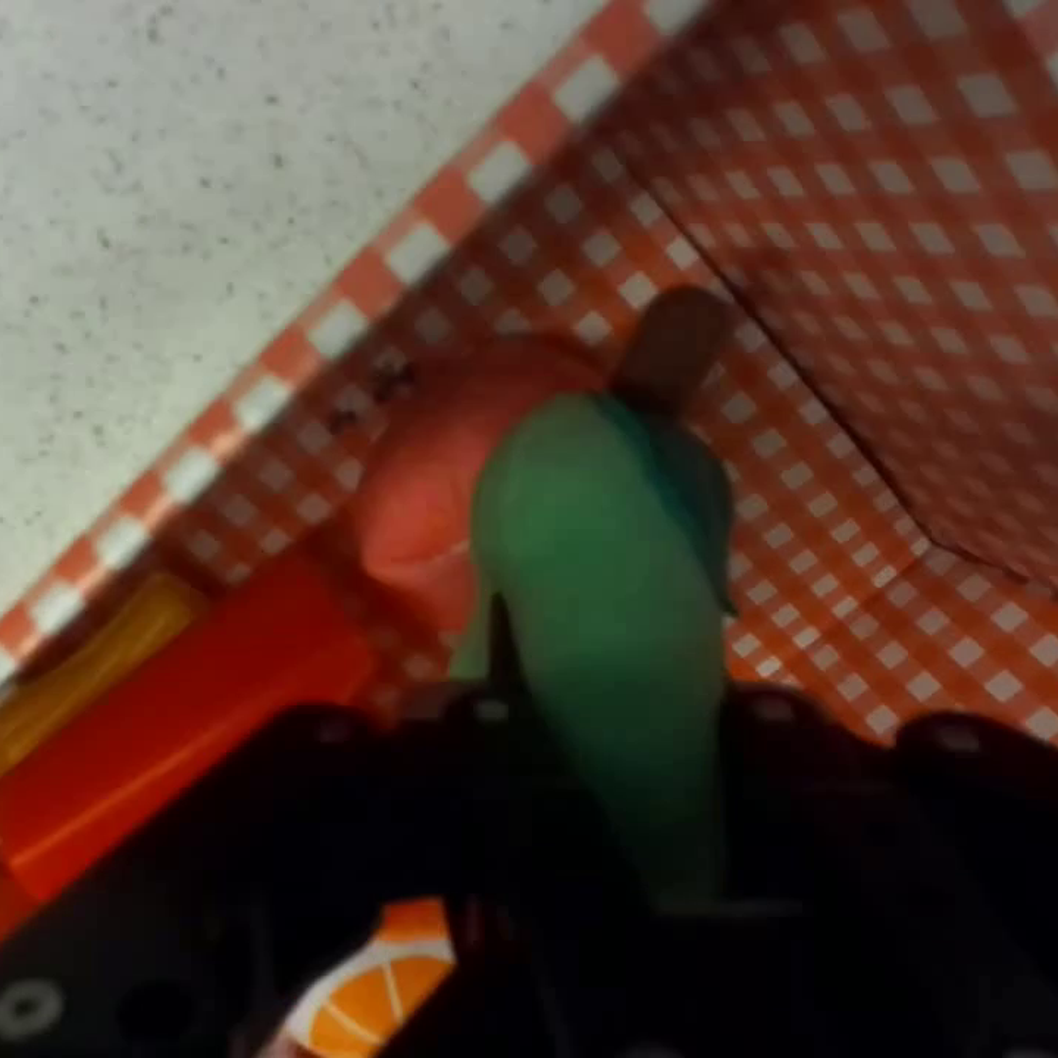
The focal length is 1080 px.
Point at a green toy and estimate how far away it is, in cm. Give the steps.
Pixel: (587, 529)
Edge pixels: (464, 641), (723, 651)
Size in the image = √((723 − 464)² + (651 − 641)²) = 259 px
Real size ≈ 3.7 cm
Distance = focal length × real size / size in the image = 1080 × 3.7 / 259 = 15.4 cm
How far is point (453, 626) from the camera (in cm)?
18.7
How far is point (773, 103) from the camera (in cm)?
14.2
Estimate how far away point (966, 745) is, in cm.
11.9
